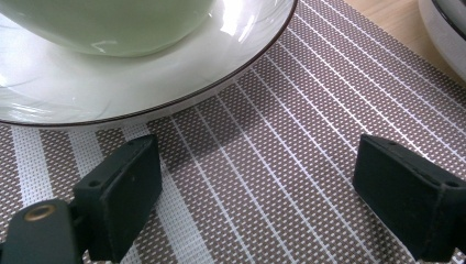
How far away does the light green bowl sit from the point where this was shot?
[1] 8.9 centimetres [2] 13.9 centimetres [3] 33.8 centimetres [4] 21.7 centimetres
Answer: 1
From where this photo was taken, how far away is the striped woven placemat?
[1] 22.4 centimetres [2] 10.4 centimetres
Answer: 2
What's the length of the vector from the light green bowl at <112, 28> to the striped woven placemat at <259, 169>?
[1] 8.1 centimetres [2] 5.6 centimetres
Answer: 1
